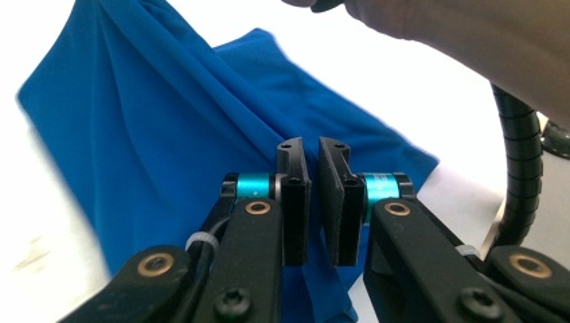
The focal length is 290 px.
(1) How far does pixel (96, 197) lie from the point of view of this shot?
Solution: It's 165 millimetres away.
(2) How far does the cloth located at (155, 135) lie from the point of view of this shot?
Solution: It's 175 millimetres away.
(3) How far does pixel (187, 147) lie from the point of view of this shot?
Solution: It's 174 millimetres away.
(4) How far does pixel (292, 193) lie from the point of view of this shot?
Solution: It's 87 millimetres away.
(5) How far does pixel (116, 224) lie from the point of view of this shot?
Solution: It's 157 millimetres away.
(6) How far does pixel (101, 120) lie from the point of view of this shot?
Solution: It's 179 millimetres away.
